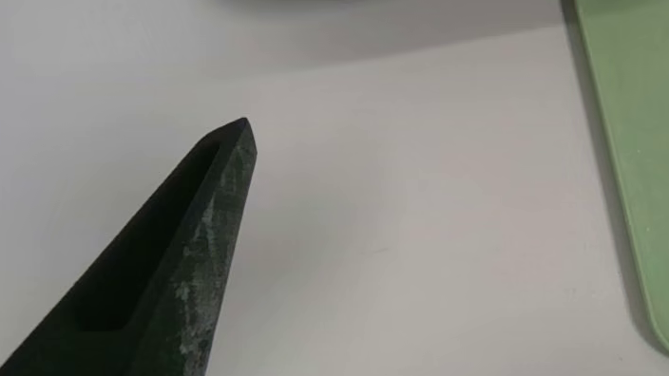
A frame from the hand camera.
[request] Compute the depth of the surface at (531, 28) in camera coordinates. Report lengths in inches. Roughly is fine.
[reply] approx. 15 inches
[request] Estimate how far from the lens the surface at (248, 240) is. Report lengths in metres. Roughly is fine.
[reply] approx. 0.40 metres
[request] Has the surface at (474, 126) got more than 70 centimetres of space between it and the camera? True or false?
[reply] false
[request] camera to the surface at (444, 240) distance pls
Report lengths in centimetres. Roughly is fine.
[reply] approx. 37 centimetres
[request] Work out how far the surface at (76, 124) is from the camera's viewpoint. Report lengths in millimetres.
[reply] approx. 451 millimetres
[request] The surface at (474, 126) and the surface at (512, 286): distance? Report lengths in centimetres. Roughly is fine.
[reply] approx. 10 centimetres
